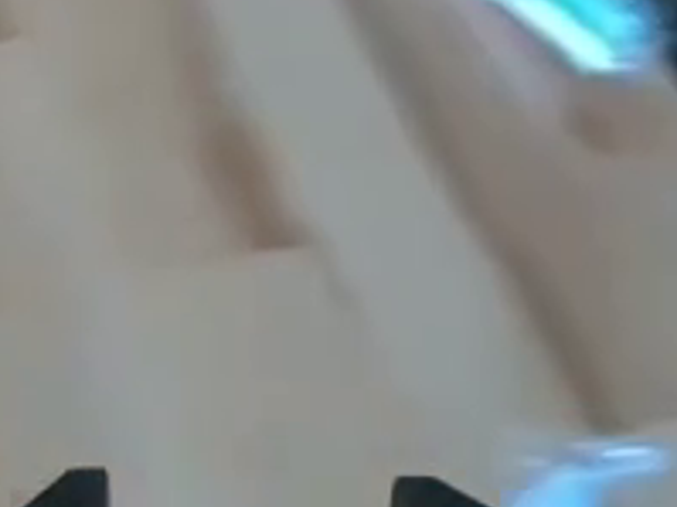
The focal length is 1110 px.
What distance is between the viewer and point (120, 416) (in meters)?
0.195

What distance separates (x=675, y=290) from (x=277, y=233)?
0.100 metres

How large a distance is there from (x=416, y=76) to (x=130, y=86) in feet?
0.248

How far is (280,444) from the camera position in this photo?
20.5cm

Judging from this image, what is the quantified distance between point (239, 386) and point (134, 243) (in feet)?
0.119

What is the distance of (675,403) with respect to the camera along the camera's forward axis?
252 mm

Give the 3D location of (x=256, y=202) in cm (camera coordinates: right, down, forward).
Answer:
(-1.8, -1.1, 23.8)

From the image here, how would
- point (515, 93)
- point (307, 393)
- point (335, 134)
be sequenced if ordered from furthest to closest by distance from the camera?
point (515, 93), point (335, 134), point (307, 393)

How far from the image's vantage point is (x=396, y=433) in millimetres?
218

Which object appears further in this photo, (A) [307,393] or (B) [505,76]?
(B) [505,76]

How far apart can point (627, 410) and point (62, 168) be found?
0.426 ft

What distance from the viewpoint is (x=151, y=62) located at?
24.9cm

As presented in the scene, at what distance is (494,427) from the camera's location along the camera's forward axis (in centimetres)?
22.8

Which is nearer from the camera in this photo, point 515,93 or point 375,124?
point 375,124

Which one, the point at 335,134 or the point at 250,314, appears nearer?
the point at 250,314

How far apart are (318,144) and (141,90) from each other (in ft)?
0.137

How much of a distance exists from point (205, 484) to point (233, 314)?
0.124 ft

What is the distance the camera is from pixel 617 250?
274 millimetres

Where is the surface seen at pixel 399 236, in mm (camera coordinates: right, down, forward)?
(12, -3, 248)

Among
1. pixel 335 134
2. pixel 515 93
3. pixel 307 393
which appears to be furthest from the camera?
pixel 515 93

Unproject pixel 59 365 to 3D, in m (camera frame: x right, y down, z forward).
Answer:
(-0.051, 0.020, 0.196)

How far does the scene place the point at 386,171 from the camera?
0.259 m

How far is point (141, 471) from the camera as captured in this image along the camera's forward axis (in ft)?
0.623
